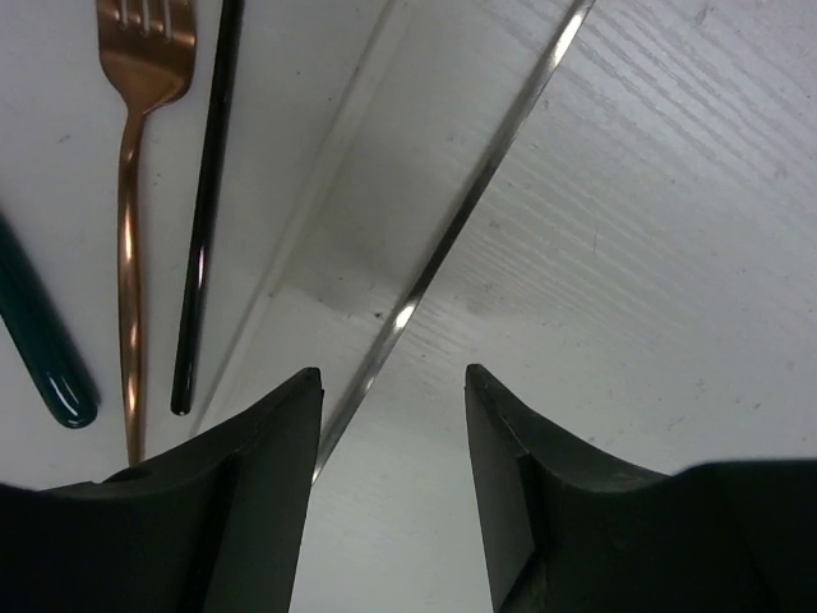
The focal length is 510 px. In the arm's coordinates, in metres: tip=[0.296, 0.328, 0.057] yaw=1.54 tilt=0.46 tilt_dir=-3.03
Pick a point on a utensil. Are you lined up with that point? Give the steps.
Utensil: at (199, 256)
Spot straight below the gripper: (401, 331)
Gap right in the image ~ -0.066 m
Gap up in the image ~ 0.028 m
Image right, in the arm's axes = (cos(yaw), sin(yaw)) = (cos(1.54), sin(1.54)) = (0.031, 1.000)
Image up, in the arm's axes = (-sin(yaw), cos(yaw)) = (-1.000, 0.031)
Move = gap right * image right + gap up * image up = -0.066 * (0.031, 1.000) + 0.028 * (-1.000, 0.031) = (-0.030, -0.065) m
Goal = tip + move = (0.296, 0.328) + (-0.030, -0.065) = (0.266, 0.263) m
Distance to move = sqrt((-0.030)**2 + (-0.065)**2) = 0.072 m
Lined up (within 0.02 m)? 0.072 >= 0.02, so no
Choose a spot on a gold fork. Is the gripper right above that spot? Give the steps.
Gold fork: at (146, 37)
Spot straight below the gripper: (401, 331)
Gap right in the image ~ -0.067 m
Gap up in the image ~ 0.092 m
Image right, in the arm's axes = (cos(yaw), sin(yaw)) = (cos(1.54), sin(1.54)) = (0.031, 1.000)
Image up, in the arm's axes = (-sin(yaw), cos(yaw)) = (-1.000, 0.031)
Move = gap right * image right + gap up * image up = -0.067 * (0.031, 1.000) + 0.092 * (-1.000, 0.031) = (-0.094, -0.064) m
Goal = tip + move = (0.296, 0.328) + (-0.094, -0.064) = (0.202, 0.264) m
Distance to move = sqrt((-0.094)**2 + (-0.064)**2) = 0.114 m
Lined up (within 0.02 m)? 0.114 >= 0.02, so no
